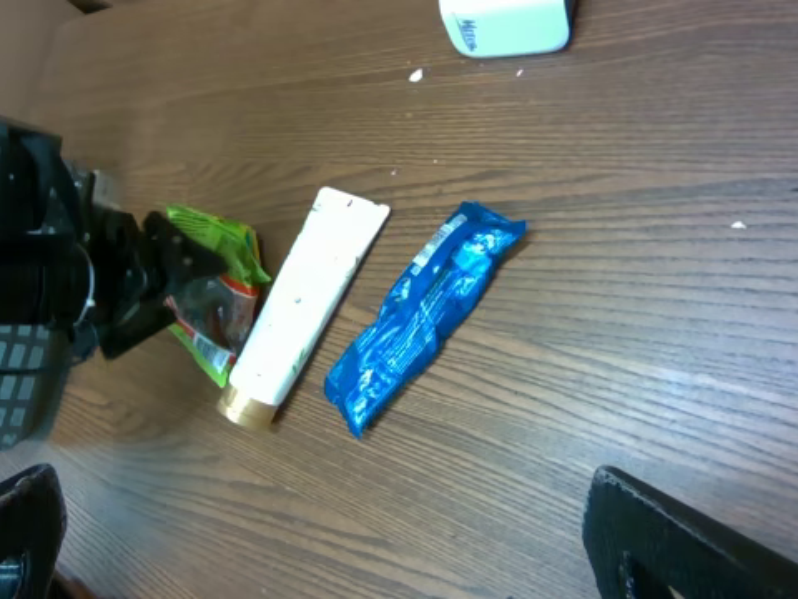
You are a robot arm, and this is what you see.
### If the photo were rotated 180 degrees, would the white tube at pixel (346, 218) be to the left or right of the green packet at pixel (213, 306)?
left

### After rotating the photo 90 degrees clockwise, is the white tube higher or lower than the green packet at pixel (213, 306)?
lower

